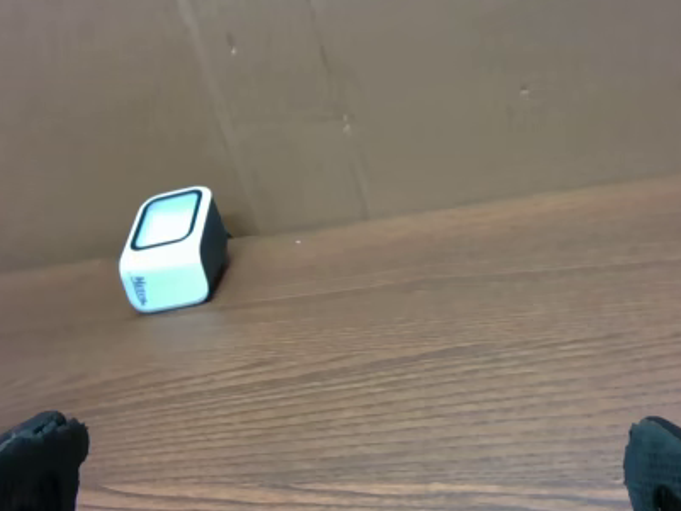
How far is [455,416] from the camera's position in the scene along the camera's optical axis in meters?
0.344

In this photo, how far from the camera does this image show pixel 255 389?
1.395 ft

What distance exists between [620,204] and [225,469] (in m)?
0.429

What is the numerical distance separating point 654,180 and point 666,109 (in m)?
0.072

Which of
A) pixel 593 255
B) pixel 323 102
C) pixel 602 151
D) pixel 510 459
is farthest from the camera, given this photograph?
pixel 323 102

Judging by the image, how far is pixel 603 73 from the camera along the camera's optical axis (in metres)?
0.519

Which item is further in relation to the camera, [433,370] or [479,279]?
[479,279]

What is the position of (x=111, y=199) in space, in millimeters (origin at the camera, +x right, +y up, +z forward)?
(-308, 76, 753)

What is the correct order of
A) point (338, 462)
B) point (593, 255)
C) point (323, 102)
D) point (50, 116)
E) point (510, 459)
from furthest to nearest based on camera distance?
point (50, 116)
point (323, 102)
point (593, 255)
point (338, 462)
point (510, 459)

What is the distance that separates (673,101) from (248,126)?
0.450 meters

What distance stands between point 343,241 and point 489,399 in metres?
0.307

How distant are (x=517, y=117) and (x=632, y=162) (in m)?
0.129

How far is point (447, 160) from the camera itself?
0.604m

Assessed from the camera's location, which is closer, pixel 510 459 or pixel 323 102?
pixel 510 459

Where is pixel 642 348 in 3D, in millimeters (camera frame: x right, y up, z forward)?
(196, -61, 349)

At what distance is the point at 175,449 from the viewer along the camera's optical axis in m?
0.390

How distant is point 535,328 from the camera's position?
1.304 ft

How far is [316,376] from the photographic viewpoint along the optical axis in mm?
420

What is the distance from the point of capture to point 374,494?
31.0 centimetres

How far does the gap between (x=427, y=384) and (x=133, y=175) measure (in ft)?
1.689

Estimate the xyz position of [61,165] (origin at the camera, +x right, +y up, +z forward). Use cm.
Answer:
(-37.0, 12.0, 74.6)

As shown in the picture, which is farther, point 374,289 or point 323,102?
point 323,102

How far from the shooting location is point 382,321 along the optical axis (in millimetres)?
458
